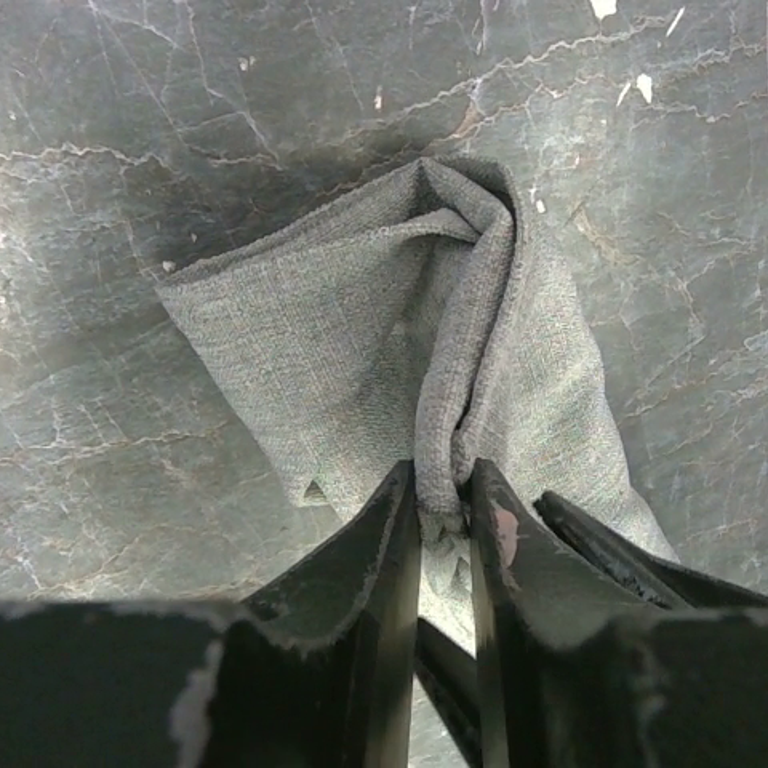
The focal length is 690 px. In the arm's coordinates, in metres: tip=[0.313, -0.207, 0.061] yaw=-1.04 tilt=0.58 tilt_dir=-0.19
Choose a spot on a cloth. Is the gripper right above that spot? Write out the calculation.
Cloth: at (388, 332)
Spot straight below the gripper: (393, 407)
Offset right in the picture ≈ -0.001 m
Offset up in the picture ≈ 0.022 m
Picture right, in the arm's axes = (cos(yaw), sin(yaw)) = (cos(-1.04), sin(-1.04)) = (0.506, -0.862)
Picture up, in the arm's axes = (-sin(yaw), cos(yaw)) = (0.862, 0.506)
Move = offset right * picture right + offset up * picture up = -0.001 * (0.506, -0.862) + 0.022 * (0.862, 0.506) = (0.018, 0.012) m
New position = tip + move = (0.313, -0.207) + (0.018, 0.012) = (0.331, -0.195) m
Distance to move = sqrt(0.018^2 + 0.012^2) = 0.022 m
Lined up (within 0.02 m)? 0.022 >= 0.02, so no
